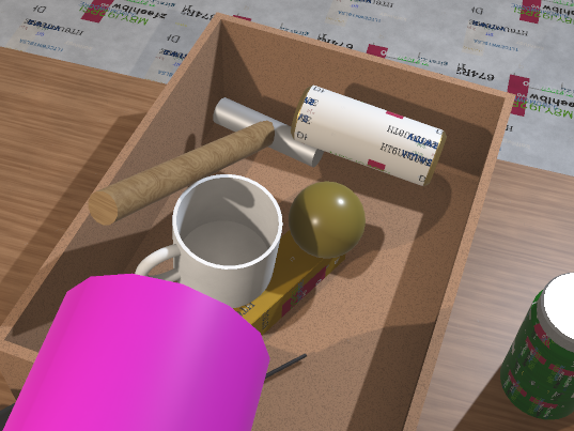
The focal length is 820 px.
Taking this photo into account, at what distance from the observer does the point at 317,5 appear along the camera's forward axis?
2.10 metres

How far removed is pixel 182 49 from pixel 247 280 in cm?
140.8

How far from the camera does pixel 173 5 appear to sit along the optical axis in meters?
2.08

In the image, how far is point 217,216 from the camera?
731 mm

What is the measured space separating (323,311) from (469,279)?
14.6 cm

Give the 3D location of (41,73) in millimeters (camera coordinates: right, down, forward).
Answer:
(-273, -158, 930)

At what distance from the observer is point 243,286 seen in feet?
2.19

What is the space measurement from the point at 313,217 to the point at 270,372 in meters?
0.14

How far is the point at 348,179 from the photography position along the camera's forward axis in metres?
0.84

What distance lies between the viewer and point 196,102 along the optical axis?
2.673 feet

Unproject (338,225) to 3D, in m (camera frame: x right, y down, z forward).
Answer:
(0.043, 0.008, 0.689)

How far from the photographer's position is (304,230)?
696 mm

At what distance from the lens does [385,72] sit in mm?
786
